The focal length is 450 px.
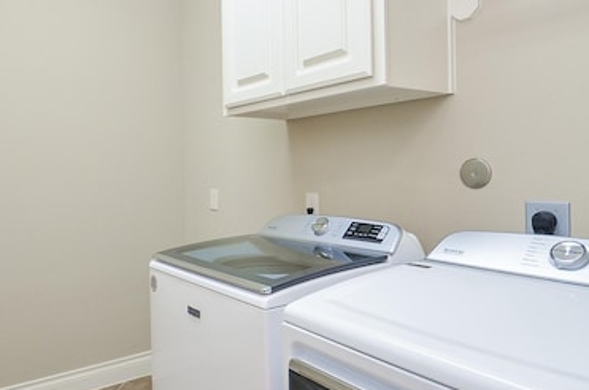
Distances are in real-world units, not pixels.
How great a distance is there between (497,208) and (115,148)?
1.95 m

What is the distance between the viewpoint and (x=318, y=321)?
0.89 metres

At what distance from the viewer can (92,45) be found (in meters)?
2.35

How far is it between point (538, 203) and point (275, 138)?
1109 mm

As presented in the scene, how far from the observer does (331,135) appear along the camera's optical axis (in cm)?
187

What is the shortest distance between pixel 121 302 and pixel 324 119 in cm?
162

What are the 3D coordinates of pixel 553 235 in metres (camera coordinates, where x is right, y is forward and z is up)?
(0.63, 1.27, -0.10)

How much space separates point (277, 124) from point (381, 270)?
1069 millimetres

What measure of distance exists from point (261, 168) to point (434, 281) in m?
1.25

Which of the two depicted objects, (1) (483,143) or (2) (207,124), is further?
(2) (207,124)

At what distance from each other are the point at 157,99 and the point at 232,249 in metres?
1.49

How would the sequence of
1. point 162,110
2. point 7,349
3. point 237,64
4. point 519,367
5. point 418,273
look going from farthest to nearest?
1. point 162,110
2. point 7,349
3. point 237,64
4. point 418,273
5. point 519,367

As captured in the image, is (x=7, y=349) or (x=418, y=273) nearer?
(x=418, y=273)

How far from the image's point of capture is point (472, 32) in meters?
1.43

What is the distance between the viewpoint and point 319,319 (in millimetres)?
892

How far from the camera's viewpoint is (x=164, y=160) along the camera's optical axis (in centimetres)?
268

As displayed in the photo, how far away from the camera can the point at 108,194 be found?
96.3 inches

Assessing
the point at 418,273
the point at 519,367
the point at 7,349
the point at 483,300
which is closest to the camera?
the point at 519,367

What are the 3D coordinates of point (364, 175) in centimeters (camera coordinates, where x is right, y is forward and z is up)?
(25, 176, 8)

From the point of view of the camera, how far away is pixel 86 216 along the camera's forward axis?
2.37m

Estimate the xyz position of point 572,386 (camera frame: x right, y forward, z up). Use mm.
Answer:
(331, 628, -234)

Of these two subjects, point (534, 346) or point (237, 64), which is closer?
point (534, 346)

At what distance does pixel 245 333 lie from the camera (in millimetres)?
1077
